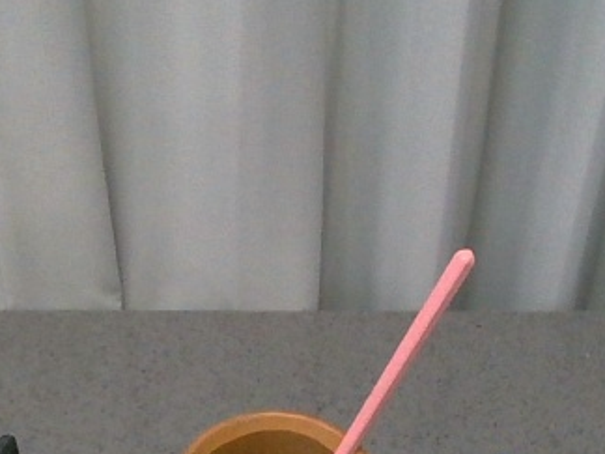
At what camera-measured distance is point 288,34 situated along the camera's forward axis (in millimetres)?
532

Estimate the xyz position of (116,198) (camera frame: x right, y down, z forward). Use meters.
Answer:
(-0.152, -0.023, 0.604)

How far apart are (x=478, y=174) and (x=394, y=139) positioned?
0.090 metres

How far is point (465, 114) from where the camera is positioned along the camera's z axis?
1.901 ft

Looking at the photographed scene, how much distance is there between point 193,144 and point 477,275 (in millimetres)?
289

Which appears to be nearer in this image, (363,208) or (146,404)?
(146,404)

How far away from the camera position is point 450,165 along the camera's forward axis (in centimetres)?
59.1

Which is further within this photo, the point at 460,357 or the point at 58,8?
the point at 460,357

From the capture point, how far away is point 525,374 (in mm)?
566

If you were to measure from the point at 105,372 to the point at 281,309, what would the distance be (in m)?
0.162

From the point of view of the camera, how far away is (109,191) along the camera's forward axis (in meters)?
0.599

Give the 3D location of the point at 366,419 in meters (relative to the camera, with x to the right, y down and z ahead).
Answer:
(0.026, 0.079, 0.301)

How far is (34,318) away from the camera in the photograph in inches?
23.77

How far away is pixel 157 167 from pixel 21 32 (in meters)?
0.142

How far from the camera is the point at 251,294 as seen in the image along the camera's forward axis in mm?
621

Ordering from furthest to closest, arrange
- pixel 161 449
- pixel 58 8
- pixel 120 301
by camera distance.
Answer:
pixel 120 301, pixel 58 8, pixel 161 449

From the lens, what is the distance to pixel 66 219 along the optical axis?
57.8 centimetres

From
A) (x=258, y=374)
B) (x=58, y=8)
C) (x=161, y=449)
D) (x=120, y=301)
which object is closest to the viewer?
(x=161, y=449)

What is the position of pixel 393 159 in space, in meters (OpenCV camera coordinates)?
(0.071, -0.053, 0.607)

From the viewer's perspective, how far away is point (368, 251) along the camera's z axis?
0.651 metres

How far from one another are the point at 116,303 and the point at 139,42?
22.0 cm

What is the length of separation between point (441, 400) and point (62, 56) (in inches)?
14.30

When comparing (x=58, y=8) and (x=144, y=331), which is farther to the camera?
(x=144, y=331)
